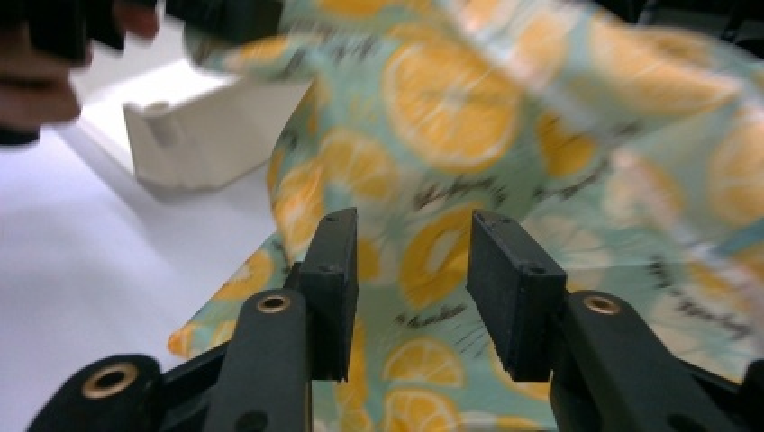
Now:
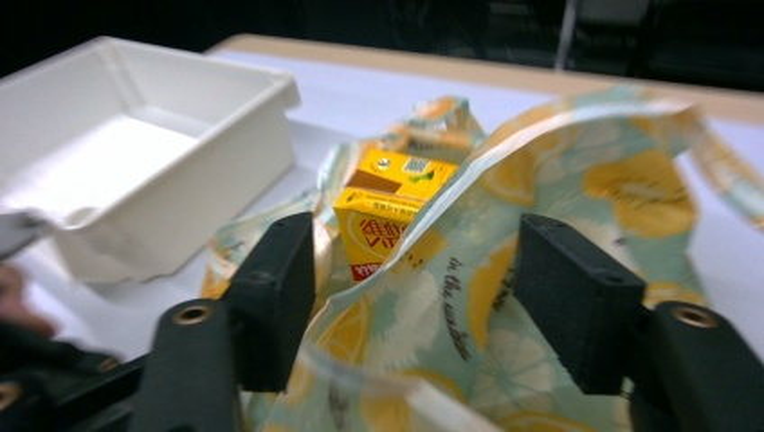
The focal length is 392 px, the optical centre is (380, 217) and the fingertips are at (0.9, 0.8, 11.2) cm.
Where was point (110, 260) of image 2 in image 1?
[170, 158]
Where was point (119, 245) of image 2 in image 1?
[181, 146]
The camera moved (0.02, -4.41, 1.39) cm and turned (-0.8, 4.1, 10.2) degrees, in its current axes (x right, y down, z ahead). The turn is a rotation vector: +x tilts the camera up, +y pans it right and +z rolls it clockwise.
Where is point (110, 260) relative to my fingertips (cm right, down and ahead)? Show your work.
Match in image 1: (170, 158)
Lens distortion: small
Corrected for the turn = (170, 158) rotated by (0.8, -4.1, -10.2) degrees = (124, 192)
Shift in y = 192 - 260 = -68 px
Pixels from centre = 192 - 217 = -25 px
Depth = (focal length × move down - pixels from centre × move ahead) / shift = (392 × (-4.41) - (-25) × 1.39) / (-68) = (-1728.72 - (-34.75)) / (-68) = -1693.97 / (-68) = 24.9 cm
Right of the camera ≈ -17.3 cm
Down from the camera ≈ 2.8 cm
From the fingertips = (right, down, depth) - fingertips = (-17.3, 2.8, 24.9) - (0.9, 0.8, 11.2) = (-18.2, 2.0, 13.7) cm
If I closed now, would that point be between the fingertips? no
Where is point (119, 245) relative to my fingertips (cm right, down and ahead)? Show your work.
Match in image 1: (181, 146)
Lens distortion: small
Corrected for the turn = (181, 146) rotated by (0.8, -4.1, -10.2) degrees = (133, 178)
Shift in y = 178 - 245 = -67 px
Pixels from centre = 178 - 217 = -39 px
Depth = (focal length × move down - pixels from centre × move ahead) / shift = (392 × (-4.41) - (-39) × 1.39) / (-67) = (-1728.72 - (-54.21)) / (-67) = -1674.51 / (-67) = 25.0 cm
Right of the camera = (x - centre x) × depth / focal length = (119 - 380) × 25.0 / 392 = -16.6 cm
Down from the camera = (y - centre y) × depth / focal length = (245 - 217) × 25.0 / 392 = 1.8 cm
From the fingertips = (right, down, depth) - fingertips = (-16.6, 1.8, 25.0) - (0.9, 0.8, 11.2) = (-17.5, 1.0, 13.8) cm
If I closed now, would that point be between the fingertips? no
